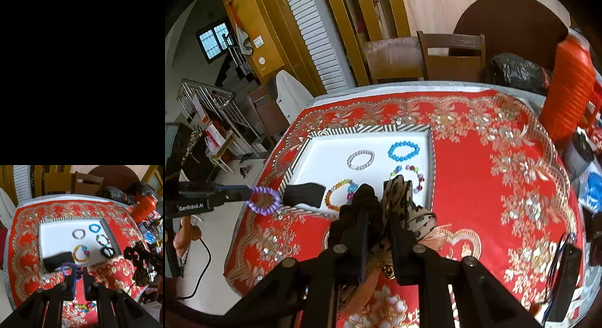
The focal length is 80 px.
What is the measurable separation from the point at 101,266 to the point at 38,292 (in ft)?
0.923

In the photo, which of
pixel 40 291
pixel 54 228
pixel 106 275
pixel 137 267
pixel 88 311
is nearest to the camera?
pixel 40 291

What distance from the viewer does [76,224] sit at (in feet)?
1.217

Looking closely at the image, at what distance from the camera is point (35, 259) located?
0.252 metres

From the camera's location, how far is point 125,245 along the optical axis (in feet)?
1.324

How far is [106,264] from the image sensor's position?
31.8 cm

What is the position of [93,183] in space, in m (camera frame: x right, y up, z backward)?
(0.178, 0.883, -0.810)

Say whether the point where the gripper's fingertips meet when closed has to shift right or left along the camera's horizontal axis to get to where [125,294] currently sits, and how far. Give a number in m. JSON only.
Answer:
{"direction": "right", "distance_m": 0.047}

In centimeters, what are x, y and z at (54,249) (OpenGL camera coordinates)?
(-10.4, -1.2, -28.8)

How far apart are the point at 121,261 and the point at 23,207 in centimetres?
68.1

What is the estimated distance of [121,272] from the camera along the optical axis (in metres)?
0.319

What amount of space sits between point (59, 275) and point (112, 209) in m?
0.626

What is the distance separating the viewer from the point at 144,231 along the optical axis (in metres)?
0.482

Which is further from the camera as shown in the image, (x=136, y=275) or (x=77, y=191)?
(x=77, y=191)

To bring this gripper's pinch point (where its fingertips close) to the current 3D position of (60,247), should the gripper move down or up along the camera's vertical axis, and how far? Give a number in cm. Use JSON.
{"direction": "up", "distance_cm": 3.4}

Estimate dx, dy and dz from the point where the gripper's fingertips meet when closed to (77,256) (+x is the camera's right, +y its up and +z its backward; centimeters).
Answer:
(-1.5, -0.1, -16.8)

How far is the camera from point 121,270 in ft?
1.063

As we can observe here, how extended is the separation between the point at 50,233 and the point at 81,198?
0.398 meters

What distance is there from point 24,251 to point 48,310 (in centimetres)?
29.8

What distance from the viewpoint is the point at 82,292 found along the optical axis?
24.4 centimetres

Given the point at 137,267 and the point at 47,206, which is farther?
the point at 47,206

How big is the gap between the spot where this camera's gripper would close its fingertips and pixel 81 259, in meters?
0.168

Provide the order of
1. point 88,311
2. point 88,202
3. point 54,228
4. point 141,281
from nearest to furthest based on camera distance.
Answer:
point 141,281 < point 88,311 < point 54,228 < point 88,202

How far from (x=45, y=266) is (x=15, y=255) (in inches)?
6.05

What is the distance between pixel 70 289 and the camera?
7.4cm

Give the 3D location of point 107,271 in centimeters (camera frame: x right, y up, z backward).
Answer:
(11.2, -10.7, -30.4)

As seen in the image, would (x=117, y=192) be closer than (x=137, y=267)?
No
